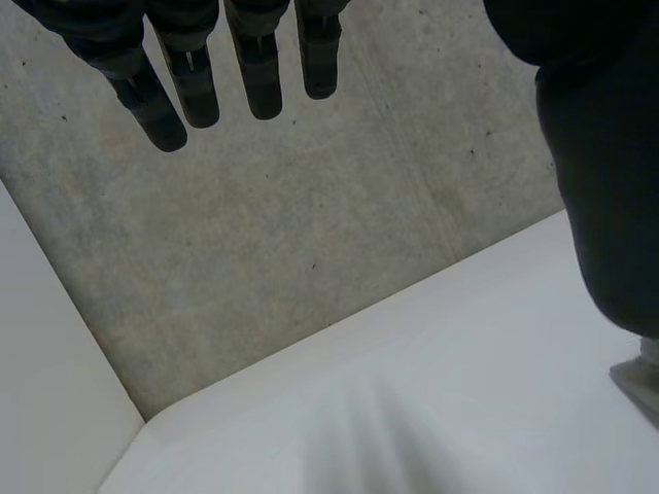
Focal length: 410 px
Estimate the distance that separates the spot at pixel (20, 174) and the spot at pixel (16, 390). Give it in cm. Just the number. 33.9
Tell me the distance between the spot at pixel (345, 250) and the spot at pixel (262, 202). Give it in cm. Just the number. 15.2
Tell me the distance from the viewpoint to the spot at pixel (179, 228). Give it in cm. Just the number. 62.9
which one is more distant the spot at pixel (16, 390) or the spot at pixel (345, 250) spot at pixel (345, 250)
If I'm looking through this camera, how far away is the spot at pixel (262, 202)? Give it in cm. Just the number. 63.1
From the viewpoint of this shot, is the spot at pixel (39, 445) under 26 centimeters away? Return a boolean. False
Say the depth of the spot at pixel (22, 342). Give it in cm. Just the number. 48.3
